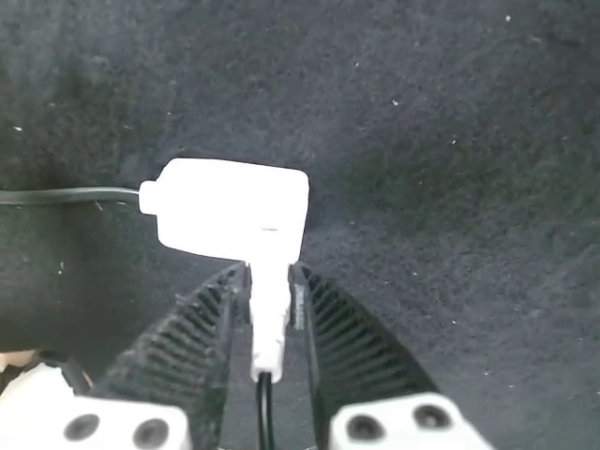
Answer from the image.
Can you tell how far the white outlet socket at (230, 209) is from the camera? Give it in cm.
The camera is 13.6 cm from the white outlet socket at (230, 209).
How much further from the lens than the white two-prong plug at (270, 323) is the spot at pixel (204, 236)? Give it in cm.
2.3 cm behind.
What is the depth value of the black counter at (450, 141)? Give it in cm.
Maybe 14.1 cm.
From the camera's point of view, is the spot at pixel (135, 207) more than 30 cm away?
no
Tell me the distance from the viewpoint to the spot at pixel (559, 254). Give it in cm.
Close to 16.6 cm.
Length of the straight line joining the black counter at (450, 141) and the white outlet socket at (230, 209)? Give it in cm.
I'd say 7.6 cm.
